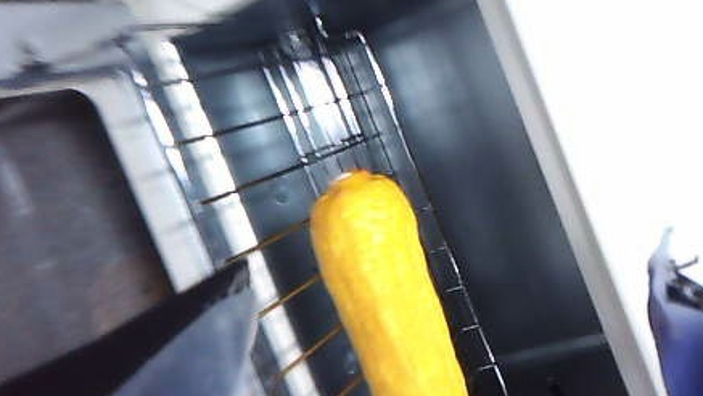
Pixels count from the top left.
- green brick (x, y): Not visible
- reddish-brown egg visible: 0
